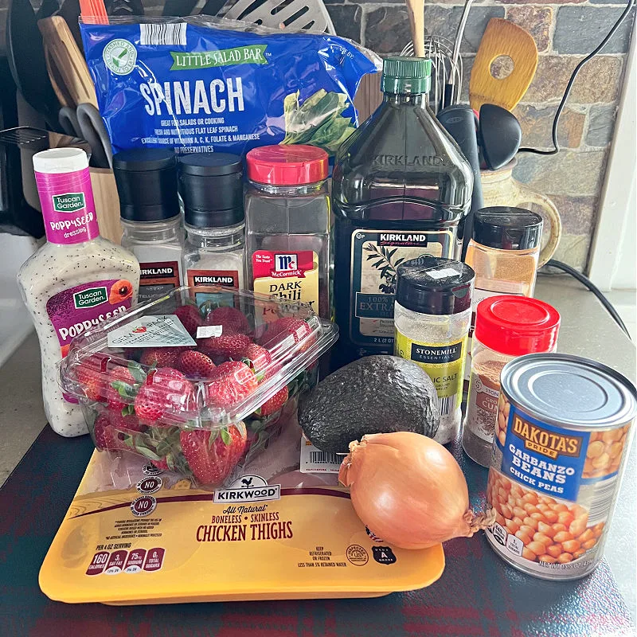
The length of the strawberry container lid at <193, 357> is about 186 millimeters.
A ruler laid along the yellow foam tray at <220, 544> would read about 238 millimeters.
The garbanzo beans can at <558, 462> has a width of 76 millimeters.
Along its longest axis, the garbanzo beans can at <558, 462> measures 131 millimeters.
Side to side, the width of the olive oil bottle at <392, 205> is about 95 millimeters.
